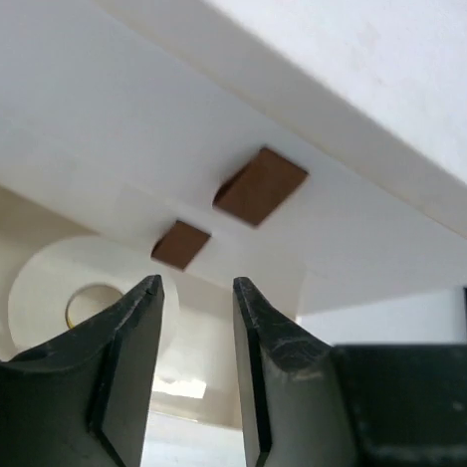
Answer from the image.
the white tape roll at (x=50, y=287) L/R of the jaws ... left
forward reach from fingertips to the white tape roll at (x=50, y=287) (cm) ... 7.3
